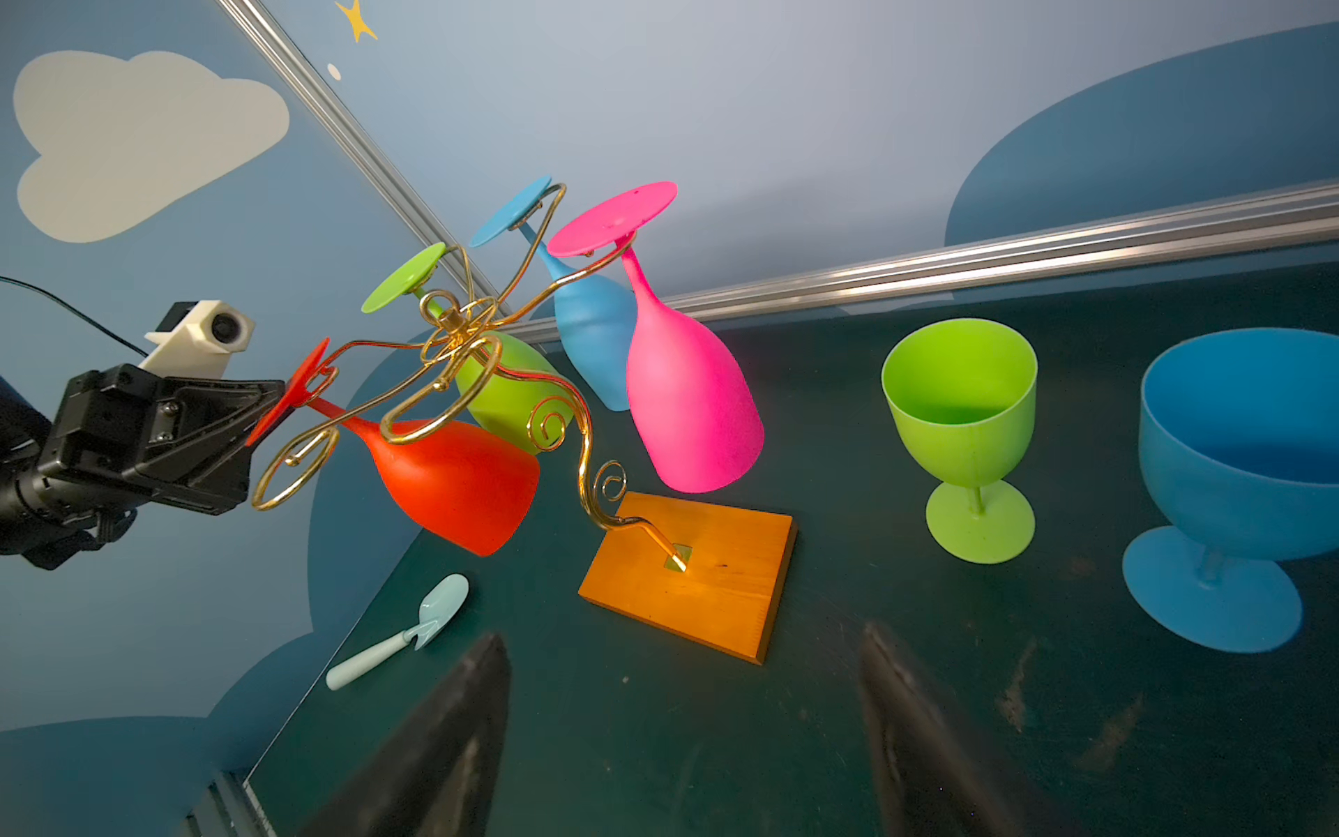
Prompt: What's the real length of the green goblet, longest dimension?
Response: 0.183 m.

